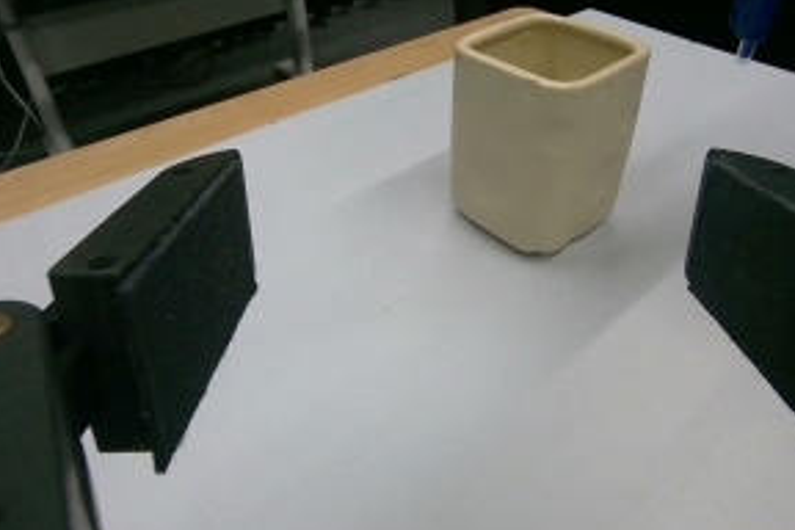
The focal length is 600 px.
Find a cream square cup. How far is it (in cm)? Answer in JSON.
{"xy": [517, 164], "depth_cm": 30.6}
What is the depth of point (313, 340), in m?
0.295
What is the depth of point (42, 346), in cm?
6.1
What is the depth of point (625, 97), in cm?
30.1
